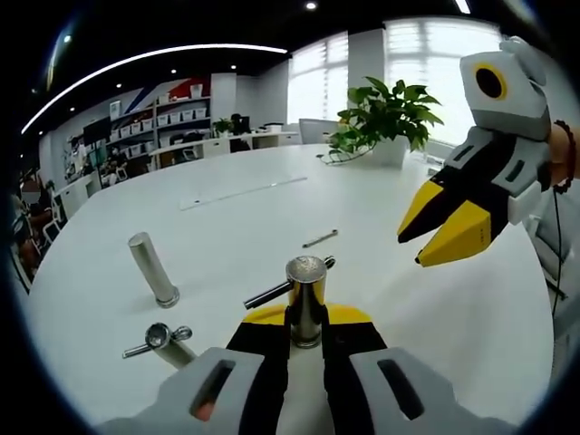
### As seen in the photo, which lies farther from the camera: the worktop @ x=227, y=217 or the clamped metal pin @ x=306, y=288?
Farther: the worktop

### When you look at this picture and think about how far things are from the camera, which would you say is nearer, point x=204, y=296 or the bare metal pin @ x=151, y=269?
I'd say the bare metal pin @ x=151, y=269.

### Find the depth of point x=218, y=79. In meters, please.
Maybe 3.768 meters.

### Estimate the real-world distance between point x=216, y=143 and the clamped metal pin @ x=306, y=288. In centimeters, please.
Close to 284.4 centimeters.

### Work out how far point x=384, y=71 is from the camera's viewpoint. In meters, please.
That's 1.830 meters.

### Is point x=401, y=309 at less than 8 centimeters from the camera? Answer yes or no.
No.

